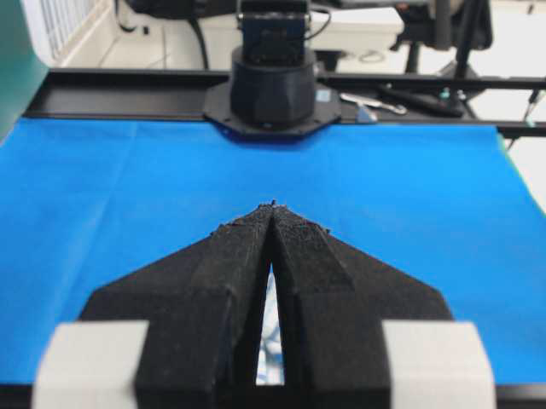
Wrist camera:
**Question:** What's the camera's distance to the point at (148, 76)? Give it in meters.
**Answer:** About 0.93 m.

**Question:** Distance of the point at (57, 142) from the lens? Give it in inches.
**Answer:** About 29 in.

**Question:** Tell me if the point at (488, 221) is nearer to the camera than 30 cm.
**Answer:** Nope.

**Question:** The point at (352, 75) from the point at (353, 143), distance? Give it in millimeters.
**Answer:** About 240 mm.

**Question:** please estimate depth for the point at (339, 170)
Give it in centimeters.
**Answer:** About 69 cm.

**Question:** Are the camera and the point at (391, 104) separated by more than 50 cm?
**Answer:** Yep.

